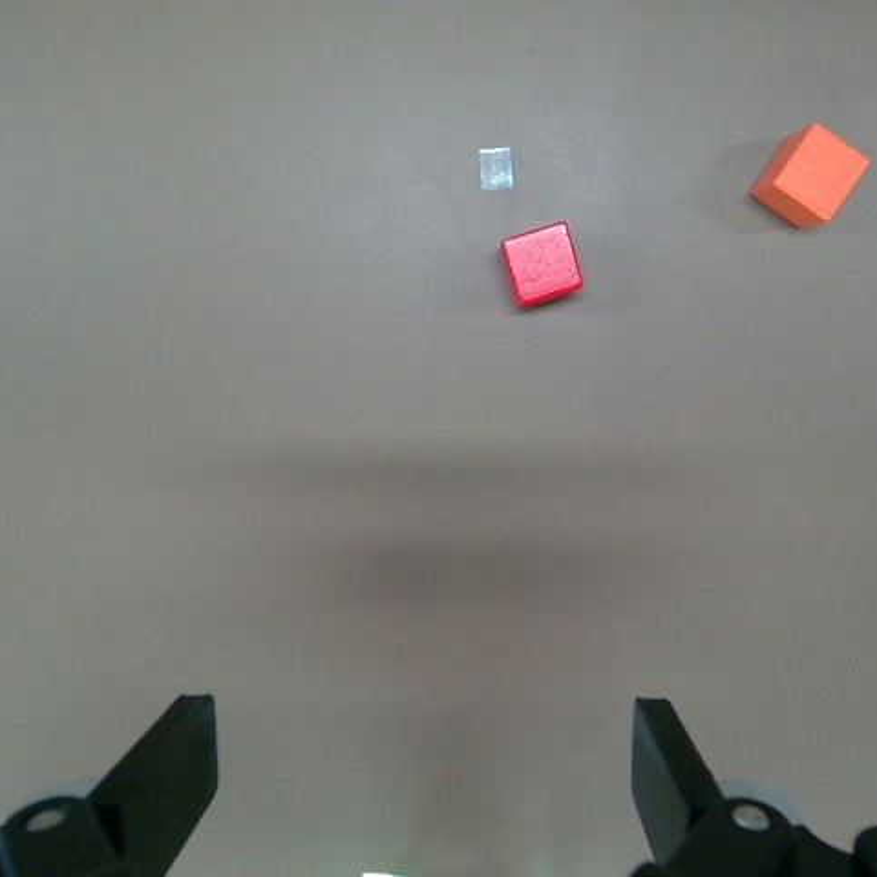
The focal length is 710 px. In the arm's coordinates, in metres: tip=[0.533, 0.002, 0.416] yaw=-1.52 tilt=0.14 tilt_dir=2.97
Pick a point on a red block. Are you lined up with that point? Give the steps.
Red block: pixel (541, 256)
Where the gripper would land: (474, 406)
Error right in the image ≈ 0.052 m
Error up in the image ≈ 0.116 m
Image right, in the arm's axes = (cos(yaw), sin(yaw)) = (cos(-1.52), sin(-1.52)) = (0.051, -0.999)
Image up, in the arm's axes = (-sin(yaw), cos(yaw)) = (0.999, 0.051)
Move = error right × image right + error up × image up = 0.052 × (0.051, -0.999) + 0.116 × (0.999, 0.051) = (0.119, -0.046) m
Goal = tip + move = (0.533, 0.002) + (0.119, -0.046) = (0.652, -0.044) m
Distance to move = √(0.119² + (-0.046)²) = 0.128 m
Lined up (within 0.02 m)? 0.128 ≥ 0.02, so no
